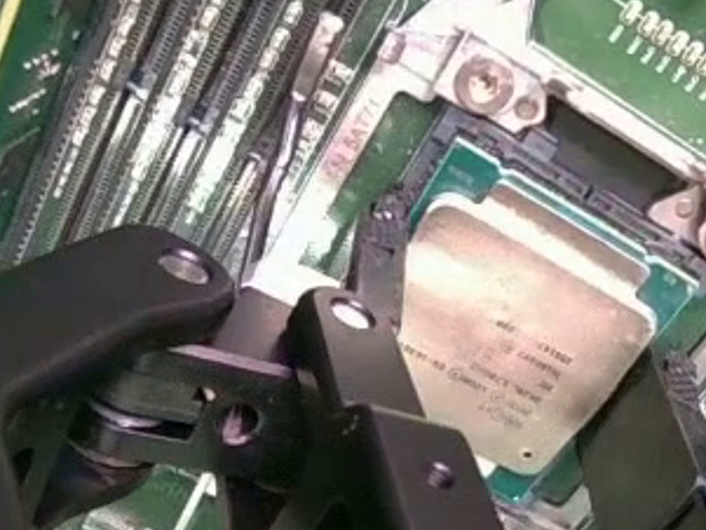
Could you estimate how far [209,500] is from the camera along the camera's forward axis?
7.14 inches

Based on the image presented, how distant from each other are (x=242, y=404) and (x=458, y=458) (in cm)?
3.0

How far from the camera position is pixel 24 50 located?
12.3cm

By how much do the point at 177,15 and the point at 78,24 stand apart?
14 mm

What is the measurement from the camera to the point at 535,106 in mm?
140

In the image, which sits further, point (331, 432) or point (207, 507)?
point (207, 507)

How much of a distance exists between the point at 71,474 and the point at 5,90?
1.96 inches

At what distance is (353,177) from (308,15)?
2.5 centimetres

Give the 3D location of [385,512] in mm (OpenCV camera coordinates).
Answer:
(3, 21, 79)

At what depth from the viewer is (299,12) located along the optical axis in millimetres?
141

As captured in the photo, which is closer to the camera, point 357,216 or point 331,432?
point 331,432

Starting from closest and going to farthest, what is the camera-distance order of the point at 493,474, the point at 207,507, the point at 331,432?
the point at 331,432 → the point at 493,474 → the point at 207,507

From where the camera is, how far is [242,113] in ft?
0.483

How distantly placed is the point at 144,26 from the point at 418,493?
0.294ft

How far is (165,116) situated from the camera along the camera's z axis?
14.8 centimetres

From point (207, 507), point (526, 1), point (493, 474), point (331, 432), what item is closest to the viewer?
point (331, 432)

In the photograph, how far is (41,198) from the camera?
15.4 centimetres

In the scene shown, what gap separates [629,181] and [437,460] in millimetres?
75

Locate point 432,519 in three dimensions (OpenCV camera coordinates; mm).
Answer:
(7, 22, 79)

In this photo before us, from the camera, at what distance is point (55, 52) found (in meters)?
0.134

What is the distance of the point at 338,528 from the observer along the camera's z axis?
0.298ft

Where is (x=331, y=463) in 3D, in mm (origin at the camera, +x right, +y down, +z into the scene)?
(-2, 20, 93)

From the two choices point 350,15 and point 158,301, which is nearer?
point 158,301
